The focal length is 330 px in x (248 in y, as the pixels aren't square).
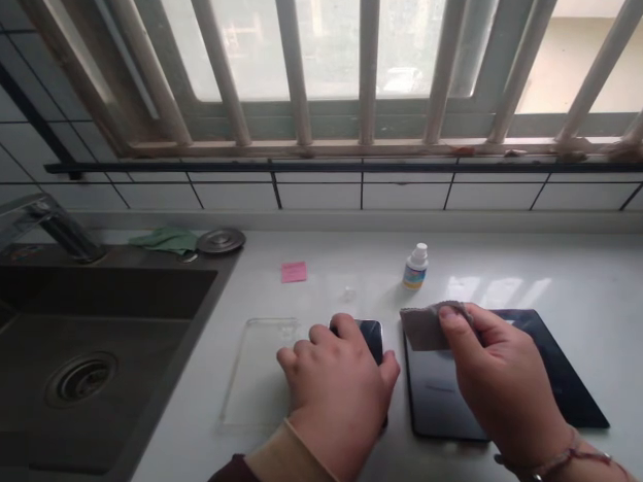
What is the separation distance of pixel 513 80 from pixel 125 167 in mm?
633

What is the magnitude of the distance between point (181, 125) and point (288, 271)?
1.180 ft

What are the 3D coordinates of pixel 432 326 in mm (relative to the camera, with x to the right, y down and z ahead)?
(106, 105, 333)

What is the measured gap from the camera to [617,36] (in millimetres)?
338

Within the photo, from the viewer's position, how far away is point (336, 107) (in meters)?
0.46

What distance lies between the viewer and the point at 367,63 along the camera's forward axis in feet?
1.28

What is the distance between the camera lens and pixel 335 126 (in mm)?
480

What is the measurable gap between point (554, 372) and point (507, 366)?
0.19 m

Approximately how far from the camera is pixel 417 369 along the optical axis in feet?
1.38

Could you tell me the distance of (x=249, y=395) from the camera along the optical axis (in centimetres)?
40.0

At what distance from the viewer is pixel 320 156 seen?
0.52 m

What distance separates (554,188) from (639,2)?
0.33m

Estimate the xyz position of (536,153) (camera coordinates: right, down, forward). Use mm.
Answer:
(329, -179, 473)

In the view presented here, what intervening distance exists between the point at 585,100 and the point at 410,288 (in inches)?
16.93

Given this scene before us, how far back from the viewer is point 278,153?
522 millimetres

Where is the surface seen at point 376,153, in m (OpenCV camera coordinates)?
(0.087, -0.186, 0.497)

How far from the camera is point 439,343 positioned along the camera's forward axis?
1.122 ft
